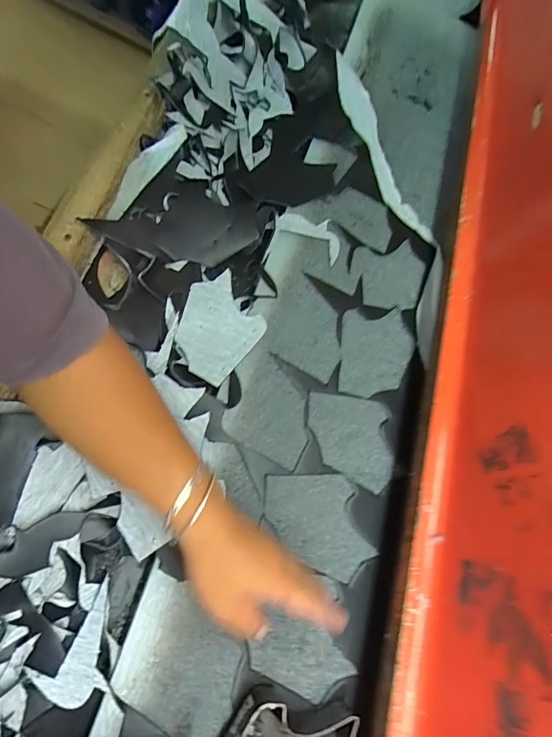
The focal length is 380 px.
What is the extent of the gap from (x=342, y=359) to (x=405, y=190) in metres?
0.284

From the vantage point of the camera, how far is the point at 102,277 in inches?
17.22

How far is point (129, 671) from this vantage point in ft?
1.096

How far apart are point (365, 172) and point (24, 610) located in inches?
25.38

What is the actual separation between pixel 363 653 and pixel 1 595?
0.344 m

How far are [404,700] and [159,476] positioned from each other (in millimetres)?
283

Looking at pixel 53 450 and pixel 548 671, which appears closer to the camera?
pixel 548 671

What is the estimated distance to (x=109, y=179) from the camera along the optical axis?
0.433 meters

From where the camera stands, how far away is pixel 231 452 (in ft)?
1.345

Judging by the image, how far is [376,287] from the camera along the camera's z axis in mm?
524

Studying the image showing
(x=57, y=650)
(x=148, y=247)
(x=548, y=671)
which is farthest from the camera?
(x=148, y=247)

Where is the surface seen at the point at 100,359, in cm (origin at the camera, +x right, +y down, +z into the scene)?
(-14.1, -0.7, 30.7)

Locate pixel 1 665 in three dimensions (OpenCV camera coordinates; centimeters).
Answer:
(-23.6, 25.5, 32.8)

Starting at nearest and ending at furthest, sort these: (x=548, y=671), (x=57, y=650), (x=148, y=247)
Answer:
(x=548, y=671) < (x=57, y=650) < (x=148, y=247)

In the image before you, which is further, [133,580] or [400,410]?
[400,410]

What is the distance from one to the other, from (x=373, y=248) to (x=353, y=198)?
8.0 centimetres

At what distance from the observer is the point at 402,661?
1.099 feet

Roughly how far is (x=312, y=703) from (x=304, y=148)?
690mm

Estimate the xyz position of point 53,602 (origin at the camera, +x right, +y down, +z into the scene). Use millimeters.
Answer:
(-198, 207, 339)

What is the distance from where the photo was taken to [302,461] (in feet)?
1.411

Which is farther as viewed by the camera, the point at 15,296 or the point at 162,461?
the point at 162,461

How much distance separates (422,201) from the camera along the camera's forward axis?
592 millimetres

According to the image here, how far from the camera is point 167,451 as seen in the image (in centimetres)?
31.2
